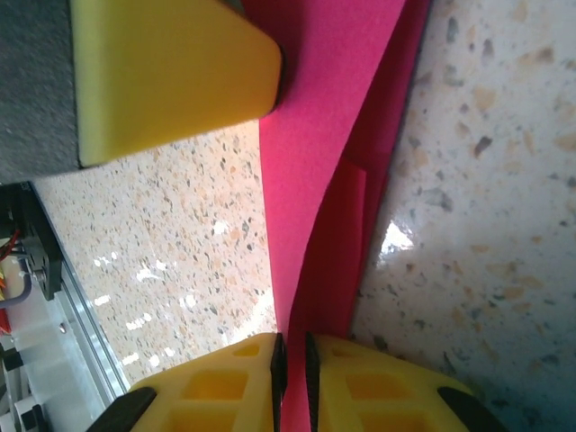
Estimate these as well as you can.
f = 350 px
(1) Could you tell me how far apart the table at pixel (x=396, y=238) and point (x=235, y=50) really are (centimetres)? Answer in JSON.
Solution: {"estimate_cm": 4.9}
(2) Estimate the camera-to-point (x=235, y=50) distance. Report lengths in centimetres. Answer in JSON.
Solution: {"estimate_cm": 6.4}
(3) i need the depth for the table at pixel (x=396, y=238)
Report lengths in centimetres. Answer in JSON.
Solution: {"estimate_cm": 7.4}
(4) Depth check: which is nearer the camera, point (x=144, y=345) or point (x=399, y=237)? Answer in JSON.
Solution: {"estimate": "point (x=399, y=237)"}
